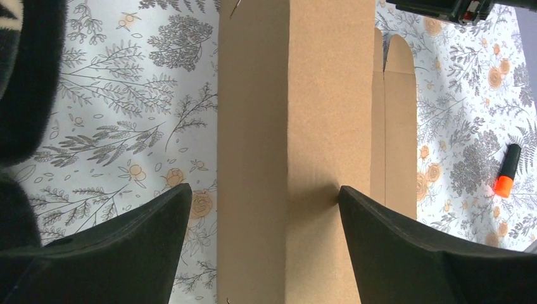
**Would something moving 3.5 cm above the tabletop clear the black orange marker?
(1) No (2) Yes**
2

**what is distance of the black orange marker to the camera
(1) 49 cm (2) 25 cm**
1

